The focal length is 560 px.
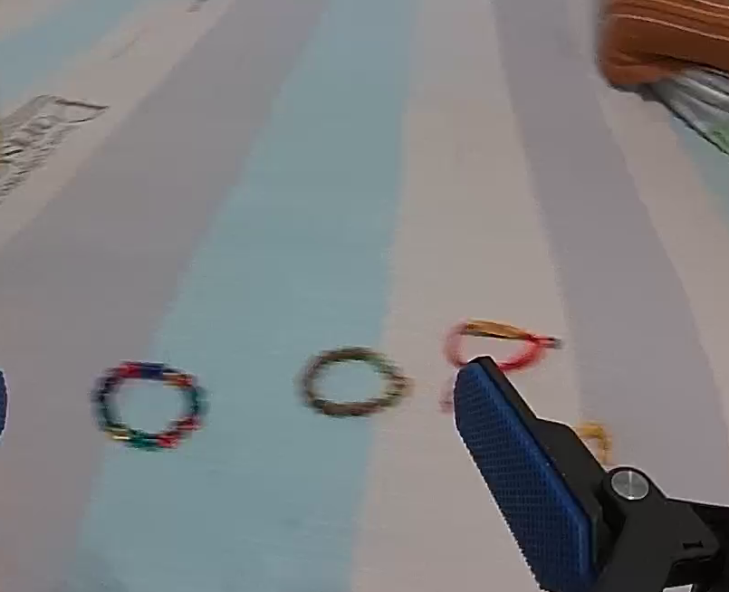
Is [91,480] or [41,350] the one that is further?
[41,350]

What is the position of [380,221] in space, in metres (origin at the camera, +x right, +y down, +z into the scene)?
(0.015, -0.064, 0.482)

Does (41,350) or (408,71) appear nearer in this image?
(41,350)

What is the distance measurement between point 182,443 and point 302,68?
516 mm

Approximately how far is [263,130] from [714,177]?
0.626m

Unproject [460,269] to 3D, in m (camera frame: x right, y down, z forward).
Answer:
(0.079, -0.020, 0.457)

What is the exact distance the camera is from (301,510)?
0.298 metres

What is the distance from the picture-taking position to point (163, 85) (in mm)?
595

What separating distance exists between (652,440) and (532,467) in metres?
0.345

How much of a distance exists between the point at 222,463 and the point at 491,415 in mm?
238

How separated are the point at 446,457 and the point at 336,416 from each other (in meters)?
0.073

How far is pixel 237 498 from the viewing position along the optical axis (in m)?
0.295

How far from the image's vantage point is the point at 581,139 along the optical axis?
66.4 cm

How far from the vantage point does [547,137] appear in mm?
650

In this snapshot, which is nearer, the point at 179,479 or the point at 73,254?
the point at 179,479

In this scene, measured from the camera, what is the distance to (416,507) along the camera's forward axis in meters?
0.311

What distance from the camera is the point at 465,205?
0.520 m

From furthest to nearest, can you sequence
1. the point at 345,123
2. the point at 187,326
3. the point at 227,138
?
the point at 345,123 → the point at 227,138 → the point at 187,326

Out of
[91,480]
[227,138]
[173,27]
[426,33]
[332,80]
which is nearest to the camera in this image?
[91,480]

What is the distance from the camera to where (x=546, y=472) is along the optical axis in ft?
0.278

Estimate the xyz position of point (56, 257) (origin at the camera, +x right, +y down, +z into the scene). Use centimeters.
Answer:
(-23.4, -2.5, 38.1)

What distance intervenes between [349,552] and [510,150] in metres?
0.475

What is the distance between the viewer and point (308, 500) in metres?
0.303
